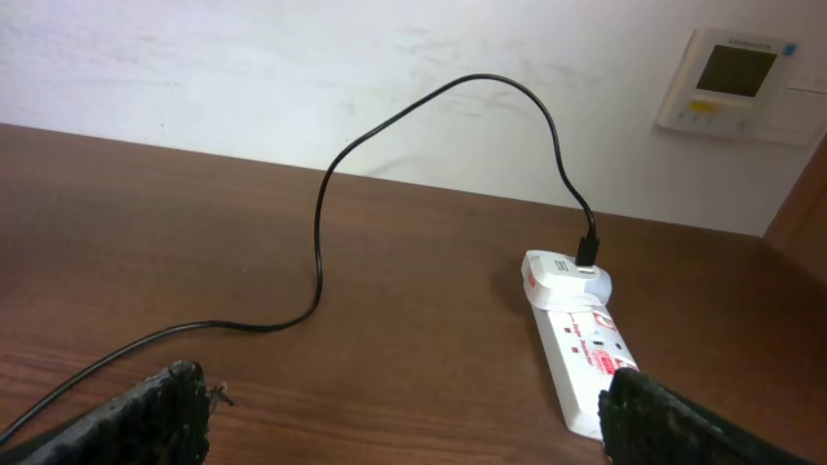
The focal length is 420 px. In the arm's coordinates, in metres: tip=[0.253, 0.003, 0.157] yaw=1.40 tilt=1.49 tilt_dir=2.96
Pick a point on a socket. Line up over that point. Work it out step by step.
Socket: at (583, 337)
Where the gripper would land: below the image
Error right in the image ≈ 0.158 m
Error up in the image ≈ 0.188 m
Image right, in the arm's axes = (cos(yaw), sin(yaw)) = (cos(1.40), sin(1.40)) = (0.170, 0.985)
Image up, in the arm's axes = (-sin(yaw), cos(yaw)) = (-0.985, 0.170)
Move = error right * image right + error up * image up = 0.158 * (0.170, 0.985) + 0.188 * (-0.985, 0.170) = (-0.158, 0.188) m
Target = tip + move = (0.253, 0.003) + (-0.158, 0.188) = (0.095, 0.191) m
Length of the move = sqrt((-0.158)^2 + 0.188^2) = 0.246 m
Lined up before moving (within 0.02 m)? 0.246 >= 0.02, so no
